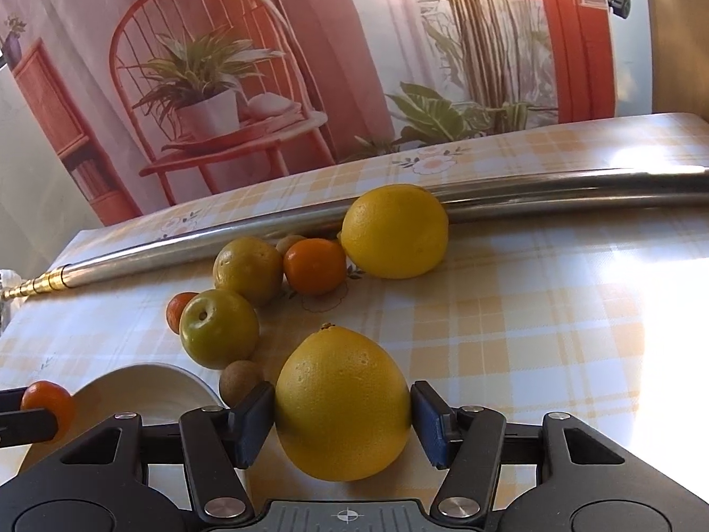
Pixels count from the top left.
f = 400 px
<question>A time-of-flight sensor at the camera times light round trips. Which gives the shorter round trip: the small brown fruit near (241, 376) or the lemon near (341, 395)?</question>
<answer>the lemon</answer>
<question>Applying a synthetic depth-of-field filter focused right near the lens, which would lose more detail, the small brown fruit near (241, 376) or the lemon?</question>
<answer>the small brown fruit</answer>
